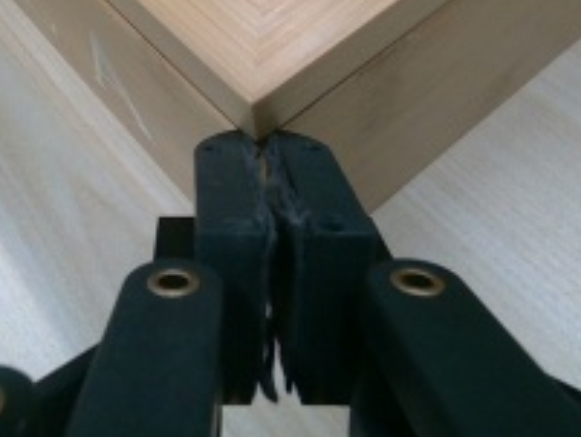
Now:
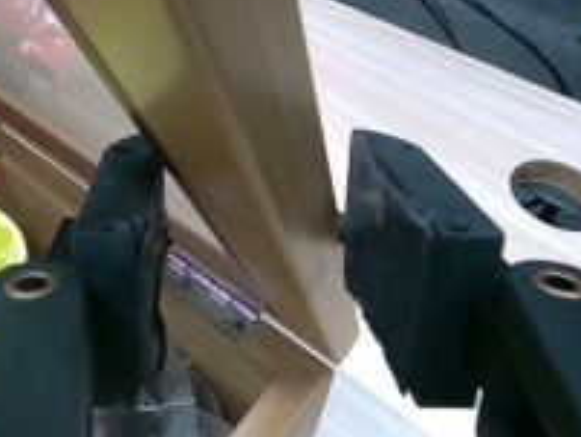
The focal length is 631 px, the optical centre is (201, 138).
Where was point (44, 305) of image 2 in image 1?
on the gripper
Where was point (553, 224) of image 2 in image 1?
out of view
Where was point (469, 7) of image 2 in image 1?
out of view
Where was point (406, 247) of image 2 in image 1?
on the gripper
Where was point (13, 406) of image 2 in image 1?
on the gripper
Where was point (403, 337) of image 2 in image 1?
on the gripper
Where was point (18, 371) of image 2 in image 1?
on the gripper
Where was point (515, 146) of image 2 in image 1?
out of view
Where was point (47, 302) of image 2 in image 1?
on the gripper
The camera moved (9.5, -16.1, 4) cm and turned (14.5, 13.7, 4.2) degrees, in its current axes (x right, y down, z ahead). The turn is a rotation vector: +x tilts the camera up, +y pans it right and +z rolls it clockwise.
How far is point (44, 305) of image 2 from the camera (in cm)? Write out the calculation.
In image 1: it moves with the camera, so can't triangulate
Depth ≈ 6.5 cm
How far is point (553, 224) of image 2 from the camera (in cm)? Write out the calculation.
In image 1: out of view, so can't triangulate
Depth ≈ 32.4 cm
